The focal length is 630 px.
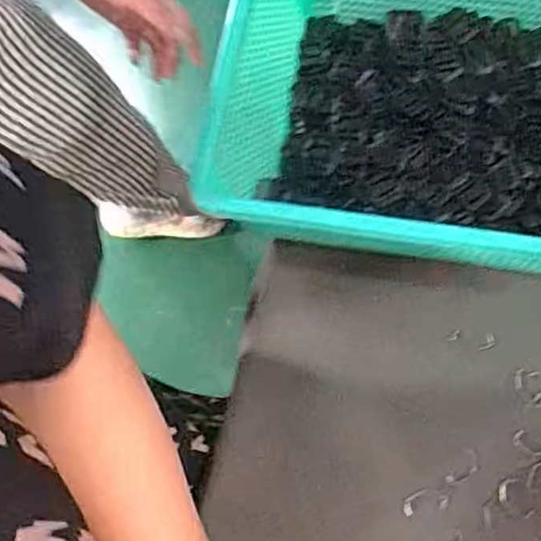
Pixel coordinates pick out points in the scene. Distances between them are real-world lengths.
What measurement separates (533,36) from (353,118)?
0.204m

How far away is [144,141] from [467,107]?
1.578 ft

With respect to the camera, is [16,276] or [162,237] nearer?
[16,276]

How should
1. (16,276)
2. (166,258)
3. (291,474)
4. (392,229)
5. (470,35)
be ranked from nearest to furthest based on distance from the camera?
(16,276), (392,229), (291,474), (470,35), (166,258)

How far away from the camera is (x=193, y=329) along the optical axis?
1.284m

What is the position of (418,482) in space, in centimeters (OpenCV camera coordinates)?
(12.8, 18.4, 52.4)

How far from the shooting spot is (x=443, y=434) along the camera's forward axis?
0.535 m

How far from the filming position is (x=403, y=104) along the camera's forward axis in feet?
2.006

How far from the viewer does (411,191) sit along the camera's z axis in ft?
1.904

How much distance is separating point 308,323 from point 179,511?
0.263 metres

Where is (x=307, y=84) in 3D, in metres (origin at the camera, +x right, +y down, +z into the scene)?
(0.041, -0.186, 0.658)

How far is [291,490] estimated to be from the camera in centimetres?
54.4

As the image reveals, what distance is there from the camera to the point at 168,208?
101.6 centimetres

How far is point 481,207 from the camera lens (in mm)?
566

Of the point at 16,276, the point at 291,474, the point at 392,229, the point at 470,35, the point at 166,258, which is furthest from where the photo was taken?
the point at 166,258

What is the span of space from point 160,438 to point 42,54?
51.7 cm

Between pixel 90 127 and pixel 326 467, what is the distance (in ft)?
1.719

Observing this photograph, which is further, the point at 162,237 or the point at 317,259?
the point at 162,237

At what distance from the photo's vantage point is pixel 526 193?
0.561 metres

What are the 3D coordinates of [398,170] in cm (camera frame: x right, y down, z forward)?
(12.1, -9.3, 58.8)

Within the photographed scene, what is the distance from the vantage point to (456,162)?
0.579 metres

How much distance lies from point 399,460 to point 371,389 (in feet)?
0.224

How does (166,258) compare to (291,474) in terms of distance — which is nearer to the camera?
(291,474)
